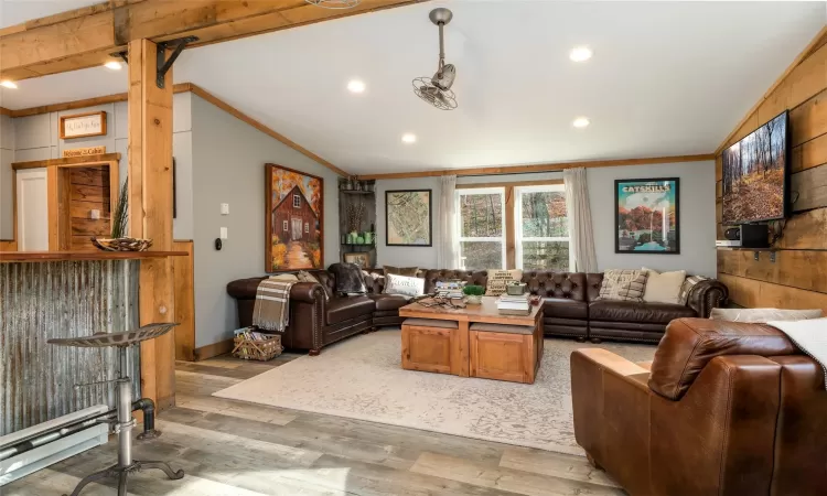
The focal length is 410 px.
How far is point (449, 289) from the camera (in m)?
4.20
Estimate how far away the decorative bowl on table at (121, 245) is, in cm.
231.4
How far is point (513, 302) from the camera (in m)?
3.53
